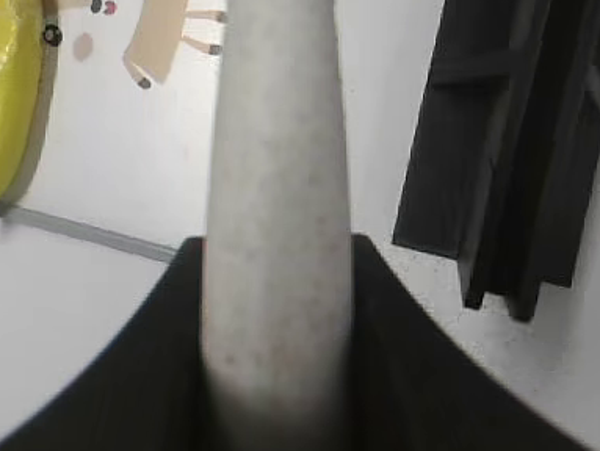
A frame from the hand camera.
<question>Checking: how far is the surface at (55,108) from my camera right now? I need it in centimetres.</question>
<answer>37.1 cm</answer>
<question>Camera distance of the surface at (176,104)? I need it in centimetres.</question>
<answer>36.0 cm</answer>
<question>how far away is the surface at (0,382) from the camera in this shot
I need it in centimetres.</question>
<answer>39.8 cm</answer>
